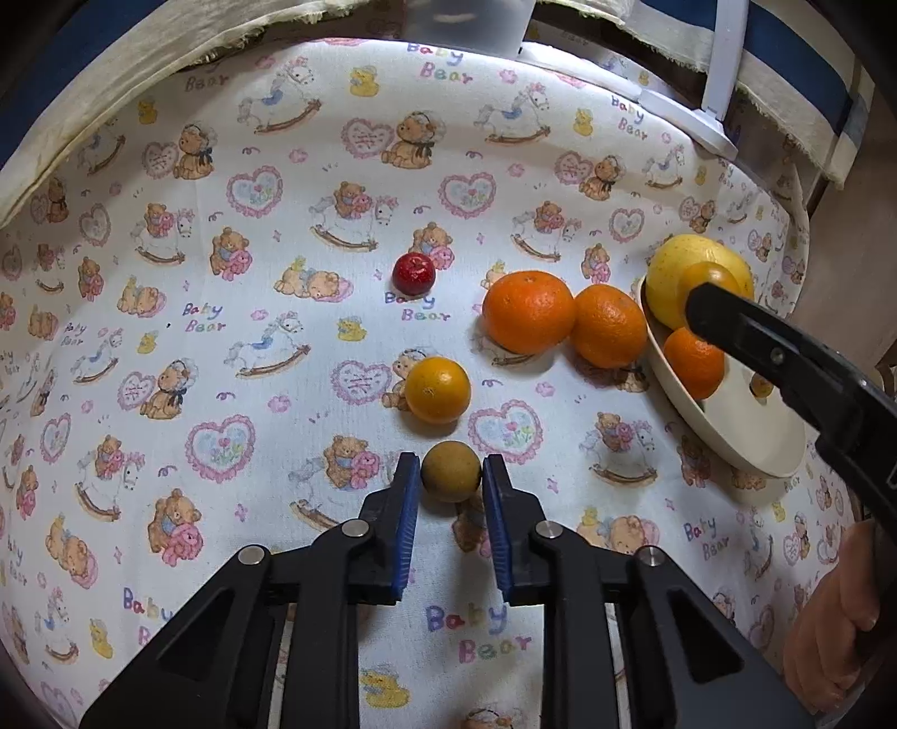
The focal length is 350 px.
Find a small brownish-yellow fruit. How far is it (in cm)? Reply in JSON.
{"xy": [451, 470], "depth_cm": 11.8}
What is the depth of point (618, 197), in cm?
20.9
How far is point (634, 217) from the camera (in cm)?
22.4
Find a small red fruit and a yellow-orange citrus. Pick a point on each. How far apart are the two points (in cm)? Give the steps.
Small red fruit: at (412, 272), depth: about 19.3 cm
Yellow-orange citrus: at (438, 388), depth: about 13.8 cm
Difference in the image plane: about 6.7 cm
Depth difference = 19.3 - 13.8 = 5.5 cm
Straight-line distance = sqrt(difference in the image plane^2 + depth difference^2) = sqrt(6.7^2 + 5.5^2) = 8.7 cm
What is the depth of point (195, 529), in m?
0.102
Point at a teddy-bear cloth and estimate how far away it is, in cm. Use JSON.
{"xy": [225, 314], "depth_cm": 17.2}
